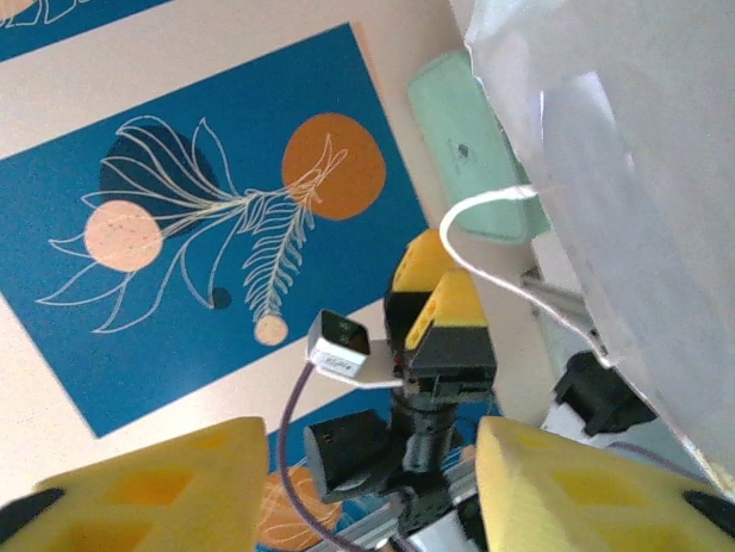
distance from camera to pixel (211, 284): 28 inches.
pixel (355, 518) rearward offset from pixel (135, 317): 6 inches.
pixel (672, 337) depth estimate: 8 inches.
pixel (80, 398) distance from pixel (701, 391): 30 inches.
